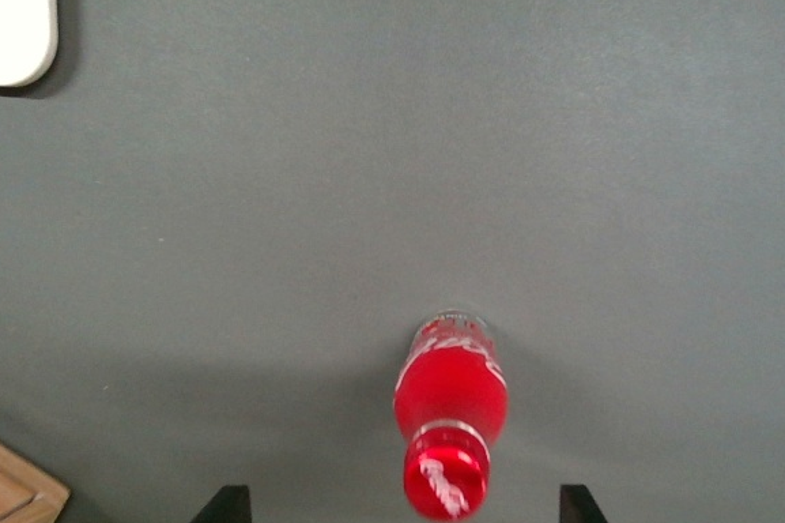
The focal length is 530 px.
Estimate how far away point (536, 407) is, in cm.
34.4
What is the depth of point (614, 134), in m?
0.316
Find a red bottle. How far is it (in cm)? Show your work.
Location: (451, 388)
Endpoints: (396, 416), (505, 416)
Size in pixels = 505 − 396 = 109 px
Physical size ≈ 4.5 cm
Distance from the camera = focal length × physical size / size in pixels = 530 × 4.5 / 109 = 21.9 cm
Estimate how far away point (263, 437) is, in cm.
35.3
